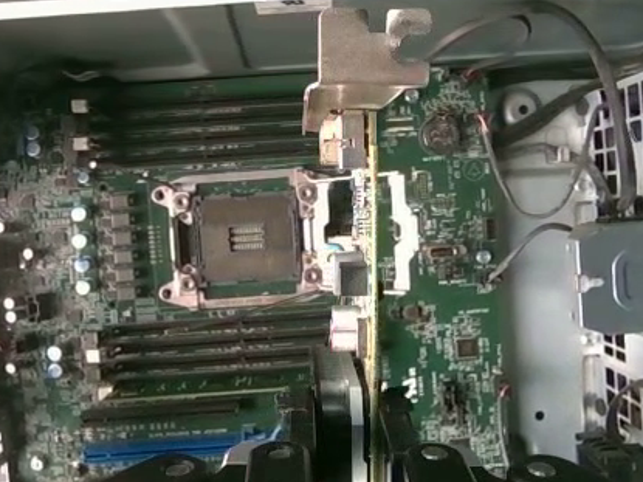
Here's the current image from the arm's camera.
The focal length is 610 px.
* **dist the gpu at (364, 155) to the motherboard at (454, 313):** 23.1 cm.
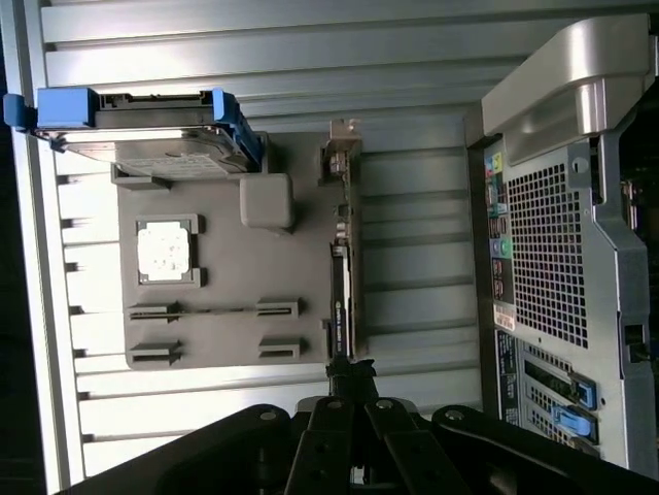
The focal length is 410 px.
* **dist the tray at (228, 205) to the gpu at (342, 269):** 13.6 cm.
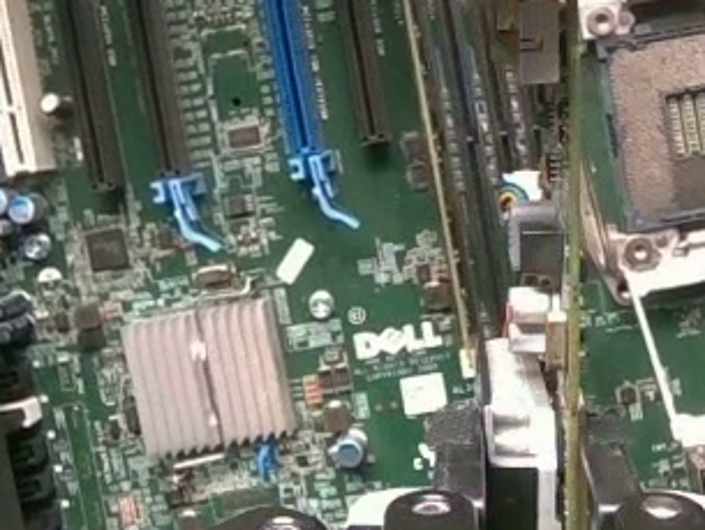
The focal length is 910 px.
* **dist the green motherboard at (202, 61) to the open processor socket at (689, 119):** 14.9 cm.
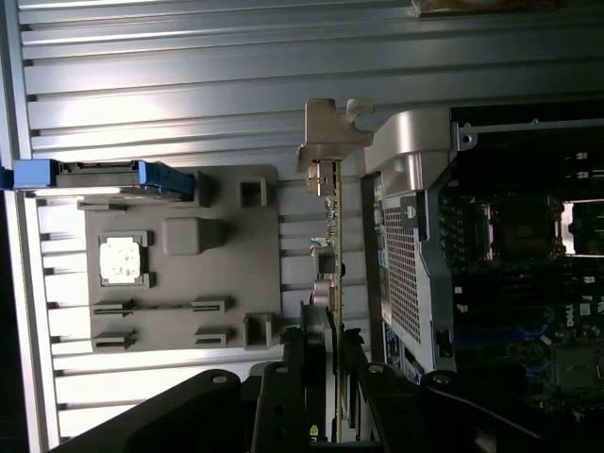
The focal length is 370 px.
* **dist the surface at (178, 57) to the case wall at (406, 245):** 33.4 cm.
